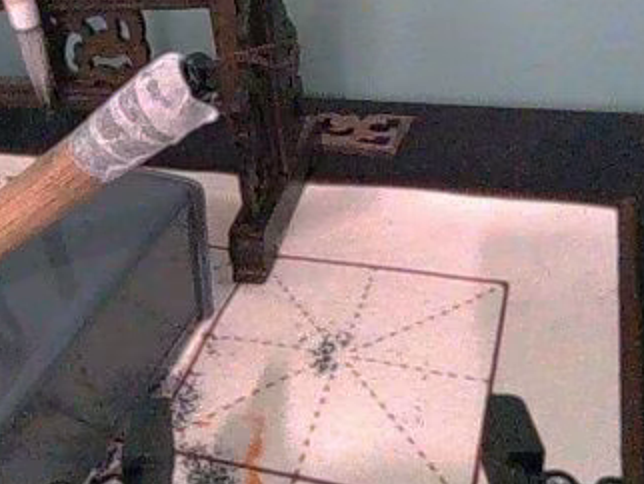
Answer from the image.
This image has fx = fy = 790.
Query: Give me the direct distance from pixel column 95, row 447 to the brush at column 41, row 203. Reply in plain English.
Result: Measured point to point, pixel column 95, row 447 and the brush at column 41, row 203 are 0.083m apart.
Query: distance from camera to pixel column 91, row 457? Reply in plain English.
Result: Pixel column 91, row 457 is at a depth of 0.240m.
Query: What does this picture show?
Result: It shows a tabletop with a white sheet marked with a square grid of dashed lines, a dark carved wooden stand, and a wooden stick with its end wrapped in white material.
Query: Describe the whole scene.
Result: A white sheet printed with a reddish-brown square and dashed lines crossing at its centre lies on a dark surface, with dark specks and an orange streak on it. A dark carved wooden stand rises behind it, with a white-bristled brush hanging at the upper left. A wooden stick with a wrapped end and a grey, box-like object are on the left, and dark gripper parts show at the bottom edge.
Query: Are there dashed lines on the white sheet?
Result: Yes, there are.
